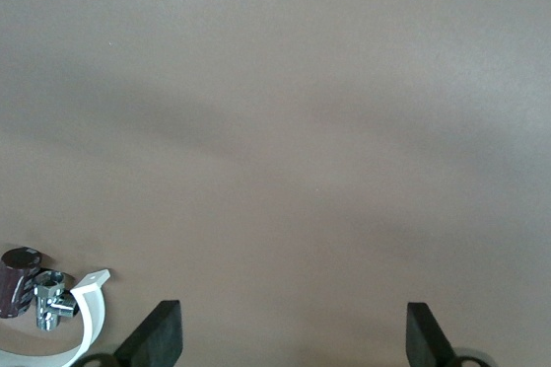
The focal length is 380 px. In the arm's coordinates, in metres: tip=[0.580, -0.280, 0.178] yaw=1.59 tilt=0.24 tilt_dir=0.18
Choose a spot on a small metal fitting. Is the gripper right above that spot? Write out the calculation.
Small metal fitting: at (48, 300)
Where the gripper would land: (297, 182)
Offset right in the picture ≈ -0.237 m
Offset up in the picture ≈ -0.107 m
Picture right, in the arm's axes = (cos(yaw), sin(yaw)) = (cos(1.59), sin(1.59)) = (-0.019, 1.000)
Picture up, in the arm's axes = (-sin(yaw), cos(yaw)) = (-1.000, -0.019)
Move = offset right × picture right + offset up × picture up = -0.237 × (-0.019, 1.000) + (-0.107) × (-1.000, -0.019) = (0.112, -0.235) m
Target = tip + move = (0.580, -0.280) + (0.112, -0.235) = (0.692, -0.515) m
Distance to move = √(0.112² + (-0.235)²) = 0.260 m
Lined up (within 0.02 m)? 0.260 ≥ 0.02, so no
